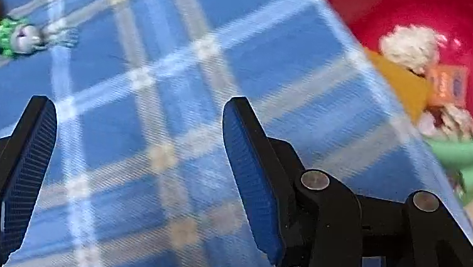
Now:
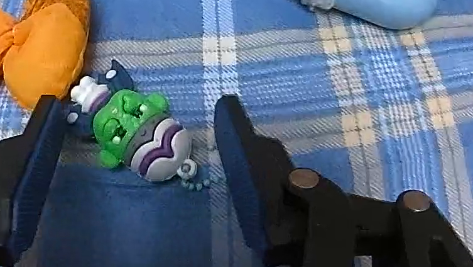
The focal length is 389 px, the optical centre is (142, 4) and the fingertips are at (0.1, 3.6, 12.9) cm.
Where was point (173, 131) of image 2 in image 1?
[25, 26]
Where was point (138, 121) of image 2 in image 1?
[12, 28]
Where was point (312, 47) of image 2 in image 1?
out of view
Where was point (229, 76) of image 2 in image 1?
[59, 1]
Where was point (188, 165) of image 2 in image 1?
[35, 39]
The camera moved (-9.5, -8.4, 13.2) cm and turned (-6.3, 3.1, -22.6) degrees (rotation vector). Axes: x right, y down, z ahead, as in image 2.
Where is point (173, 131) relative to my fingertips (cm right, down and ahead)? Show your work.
Same point in image 1: (25, 26)
Lens distortion: small
Corrected for the turn = (25, 26) rotated by (6.3, -3.1, 22.6) degrees = (10, -68)
Shift in y = -68 - 131 = -199 px
Pixels from centre = -68 - 4 = -72 px
Depth = (focal length * move down - pixels from centre * move ahead) / shift = (389 * (-8.4) - (-72) * 13.2) / (-199) = (-3267.6 - (-950.4)) / (-199) = -2317.2 / (-199) = 11.6 cm
Right of the camera = (x - centre x) * depth / focal length = (173 - 142) * 11.6 / 389 = 0.9 cm
Down from the camera = (y - centre y) * depth / focal length = (131 - 4) * 11.6 / 389 = 3.8 cm
Offset = (right, down, depth) - fingertips = (0.9, 3.8, 11.6) - (0.1, 3.6, 12.9) = (0.8, 0.2, -1.3) cm
Between the fingers? yes
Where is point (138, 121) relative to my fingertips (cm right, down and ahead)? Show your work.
Same point in image 1: (12, 28)
Lens distortion: small
Corrected for the turn = (12, 28) rotated by (6.3, -3.1, 22.6) degrees = (-3, -71)
Shift in y = -71 - 121 = -192 px
Pixels from centre = -71 - 4 = -75 px
Depth = (focal length * move down - pixels from centre * move ahead) / shift = (389 * (-8.4) - (-75) * 13.2) / (-192) = (-3267.6 - (-990)) / (-192) = -2277.6 / (-192) = 11.9 cm
Right of the camera = (x - centre x) * depth / focal length = (138 - 142) * 11.9 / 389 = -0.1 cm
Down from the camera = (y - centre y) * depth / focal length = (121 - 4) * 11.9 / 389 = 3.6 cm
Offset = (right, down, depth) - fingertips = (-0.1, 3.6, 11.9) - (0.1, 3.6, 12.9) = (-0.2, 0.0, -1.0) cm
Between the fingers? yes
